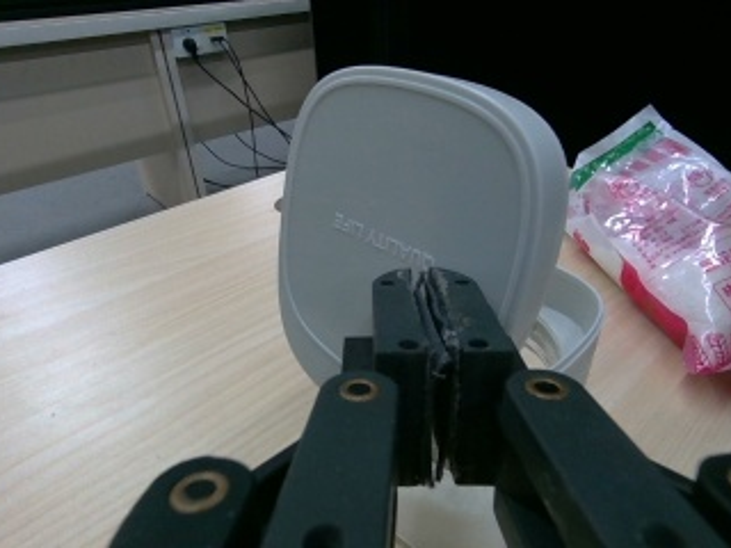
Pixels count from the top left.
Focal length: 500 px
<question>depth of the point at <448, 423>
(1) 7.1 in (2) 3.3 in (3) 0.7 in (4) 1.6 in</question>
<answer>(2)</answer>
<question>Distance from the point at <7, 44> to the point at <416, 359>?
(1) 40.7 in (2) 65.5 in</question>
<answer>(2)</answer>
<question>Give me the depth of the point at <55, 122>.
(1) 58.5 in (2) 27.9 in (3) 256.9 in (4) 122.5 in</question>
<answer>(1)</answer>
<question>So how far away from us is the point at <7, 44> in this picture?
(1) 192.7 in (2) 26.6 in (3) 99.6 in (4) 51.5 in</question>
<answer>(4)</answer>
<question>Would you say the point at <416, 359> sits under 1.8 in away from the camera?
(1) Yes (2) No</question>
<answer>(2)</answer>
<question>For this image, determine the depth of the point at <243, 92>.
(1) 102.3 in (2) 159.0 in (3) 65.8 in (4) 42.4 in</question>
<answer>(3)</answer>
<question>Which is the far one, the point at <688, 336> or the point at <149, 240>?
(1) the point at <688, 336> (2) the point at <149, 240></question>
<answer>(2)</answer>
